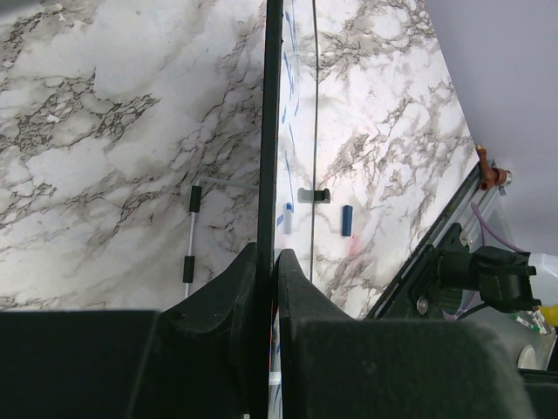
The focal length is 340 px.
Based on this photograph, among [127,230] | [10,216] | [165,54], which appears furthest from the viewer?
[165,54]

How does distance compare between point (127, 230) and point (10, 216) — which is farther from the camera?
point (127, 230)

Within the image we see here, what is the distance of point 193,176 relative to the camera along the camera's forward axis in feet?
1.13

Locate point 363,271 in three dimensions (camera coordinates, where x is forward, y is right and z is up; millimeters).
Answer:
(490, 118, -83)

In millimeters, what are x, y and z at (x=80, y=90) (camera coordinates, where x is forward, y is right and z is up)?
(289, -172, 105)

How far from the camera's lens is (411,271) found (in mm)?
552

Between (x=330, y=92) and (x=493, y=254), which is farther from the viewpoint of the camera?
(x=493, y=254)

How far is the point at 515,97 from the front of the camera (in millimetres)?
641

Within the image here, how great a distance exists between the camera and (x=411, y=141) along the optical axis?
57.7cm

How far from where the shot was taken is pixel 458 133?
2.202 ft

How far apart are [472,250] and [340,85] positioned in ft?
1.47

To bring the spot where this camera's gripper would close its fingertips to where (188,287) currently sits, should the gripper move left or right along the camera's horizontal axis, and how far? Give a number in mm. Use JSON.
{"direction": "left", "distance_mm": 85}

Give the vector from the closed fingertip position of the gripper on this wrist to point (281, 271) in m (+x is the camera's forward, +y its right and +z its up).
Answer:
(-0.036, 0.006, 0.000)

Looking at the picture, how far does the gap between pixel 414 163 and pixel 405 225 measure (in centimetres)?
10.9

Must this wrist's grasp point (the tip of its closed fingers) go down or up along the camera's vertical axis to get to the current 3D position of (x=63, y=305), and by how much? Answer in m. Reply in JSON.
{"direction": "down", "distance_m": 0.056}

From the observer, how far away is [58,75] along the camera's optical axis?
0.28 metres

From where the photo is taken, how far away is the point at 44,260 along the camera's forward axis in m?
0.27

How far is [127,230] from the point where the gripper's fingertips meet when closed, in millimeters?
206

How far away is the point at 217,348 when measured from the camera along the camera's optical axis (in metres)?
0.06

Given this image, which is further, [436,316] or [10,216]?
[436,316]

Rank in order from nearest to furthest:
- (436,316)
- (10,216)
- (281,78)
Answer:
(281,78)
(10,216)
(436,316)

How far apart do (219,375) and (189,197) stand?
0.964 feet

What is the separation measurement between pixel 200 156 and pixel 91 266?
143mm

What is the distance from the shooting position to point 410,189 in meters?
0.57

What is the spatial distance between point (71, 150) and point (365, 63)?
419mm

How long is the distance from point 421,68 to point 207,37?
0.41 meters

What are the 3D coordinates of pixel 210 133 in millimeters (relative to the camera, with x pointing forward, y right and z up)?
(358, -74, 84)
